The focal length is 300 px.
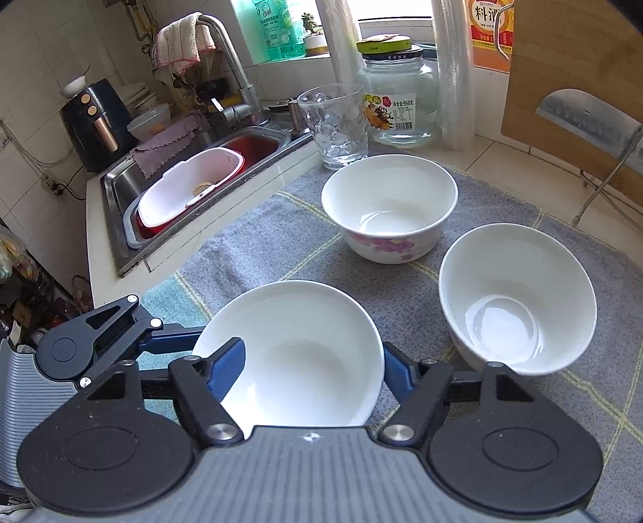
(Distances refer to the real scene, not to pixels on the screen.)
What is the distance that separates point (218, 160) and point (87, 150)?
652mm

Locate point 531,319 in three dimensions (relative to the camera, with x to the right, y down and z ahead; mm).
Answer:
(158, 32, 173)

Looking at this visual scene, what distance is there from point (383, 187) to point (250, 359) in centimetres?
19.8

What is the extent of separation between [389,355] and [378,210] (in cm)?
18.8

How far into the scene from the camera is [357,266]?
10.02 inches

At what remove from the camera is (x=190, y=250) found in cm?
34.1

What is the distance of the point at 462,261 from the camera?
0.182m

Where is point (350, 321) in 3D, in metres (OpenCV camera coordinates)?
(0.020, 0.023, 0.150)

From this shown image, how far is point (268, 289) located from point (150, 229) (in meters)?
0.356

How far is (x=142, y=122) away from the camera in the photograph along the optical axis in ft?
2.528

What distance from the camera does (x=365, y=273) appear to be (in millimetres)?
246

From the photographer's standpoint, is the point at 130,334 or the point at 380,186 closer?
the point at 130,334

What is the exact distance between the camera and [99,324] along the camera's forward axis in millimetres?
161

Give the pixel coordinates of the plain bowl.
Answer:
(297,354)

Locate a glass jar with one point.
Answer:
(398, 101)

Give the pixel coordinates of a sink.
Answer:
(193,181)

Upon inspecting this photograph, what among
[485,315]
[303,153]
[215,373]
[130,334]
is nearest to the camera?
[215,373]

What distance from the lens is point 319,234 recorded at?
29.4cm

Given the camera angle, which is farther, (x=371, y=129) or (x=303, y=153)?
(x=303, y=153)

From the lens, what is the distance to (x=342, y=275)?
251 millimetres

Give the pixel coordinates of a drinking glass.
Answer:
(338, 125)
